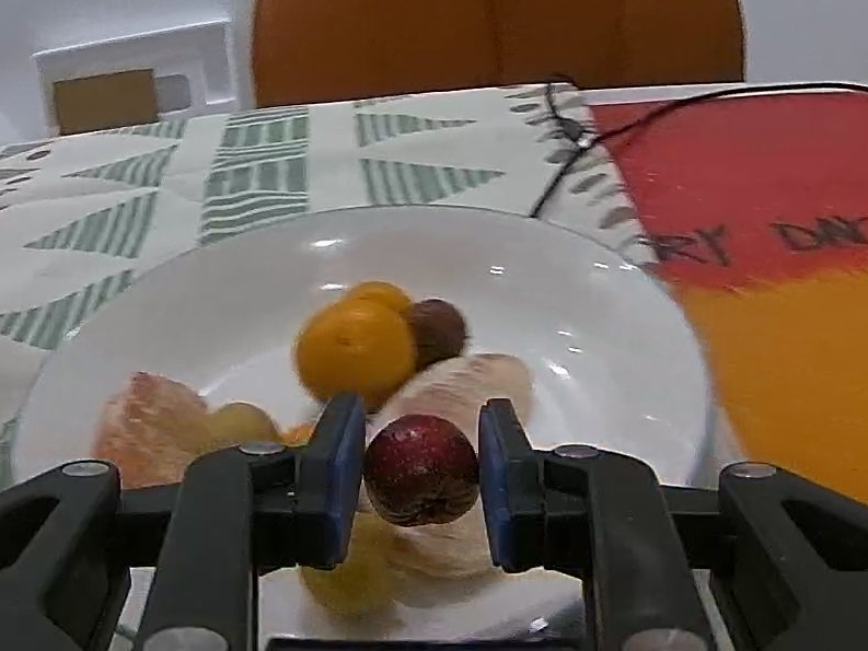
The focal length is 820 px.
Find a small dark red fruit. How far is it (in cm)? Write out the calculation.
Pixel: (418, 465)
Opposite edges: (414, 415), (426, 523)
Apparent size = √((426 − 414)² + (523 − 415)²) = 109 px
Actual size ≈ 1.7 cm
Depth = focal length × actual size ÷ apparent size = 820 × 1.7 ÷ 109 = 12.8 cm
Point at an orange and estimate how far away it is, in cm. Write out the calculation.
Pixel: (358, 347)
Opposite edges: (296, 341), (413, 362)
Apparent size = √((413 − 296)² + (362 − 341)²) = 119 px
Actual size ≈ 3.8 cm
Depth = focal length × actual size ÷ apparent size = 820 × 3.8 ÷ 119 = 26.2 cm
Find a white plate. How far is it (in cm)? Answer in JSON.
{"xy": [620, 372], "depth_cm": 24.0}
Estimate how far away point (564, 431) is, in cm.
23.8
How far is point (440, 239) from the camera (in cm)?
30.8
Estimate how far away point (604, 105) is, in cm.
51.5
